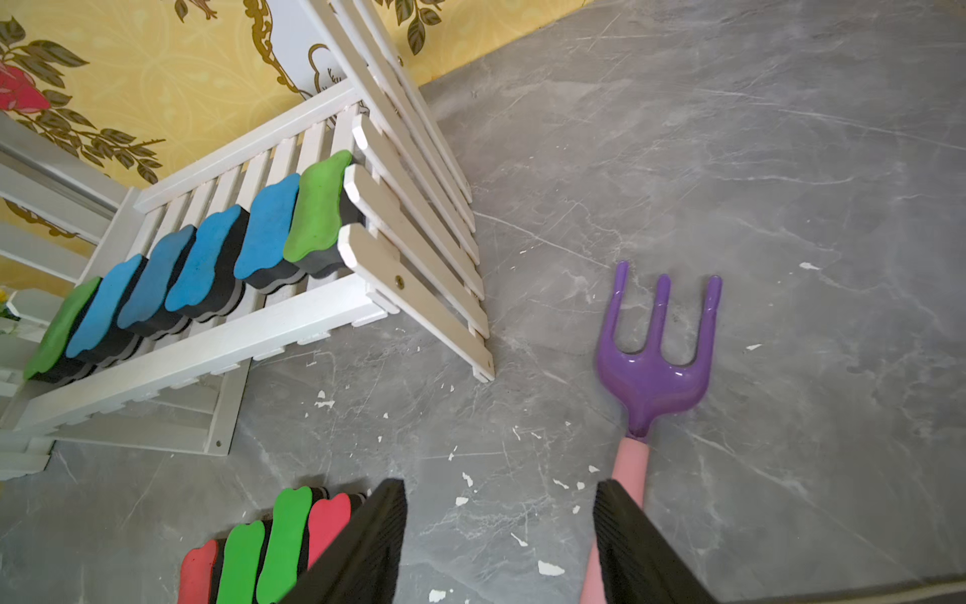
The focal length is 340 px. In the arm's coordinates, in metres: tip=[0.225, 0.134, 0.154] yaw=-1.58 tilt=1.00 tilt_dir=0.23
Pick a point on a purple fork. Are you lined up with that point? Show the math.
Purple fork: at (656, 361)
Going straight down, the gripper lands at: (574, 499)
Error right in the picture ~ 0.065 m
Error up in the picture ~ 0.079 m
Picture right, in the arm's axes = (cos(yaw), sin(yaw)) = (cos(-1.58), sin(-1.58)) = (-0.009, -1.000)
Picture up, in the arm's axes = (-sin(yaw), cos(yaw)) = (1.000, -0.009)
Move = error right * picture right + error up * picture up = 0.065 * (-0.009, -1.000) + 0.079 * (1.000, -0.009) = (0.078, -0.066) m
New position = tip + move = (0.225, 0.134) + (0.078, -0.066) = (0.303, 0.068) m
Length of the move = sqrt(0.078**2 + (-0.066)**2) = 0.102 m
Lined up (within 0.02 m)? 0.102 >= 0.02, so no
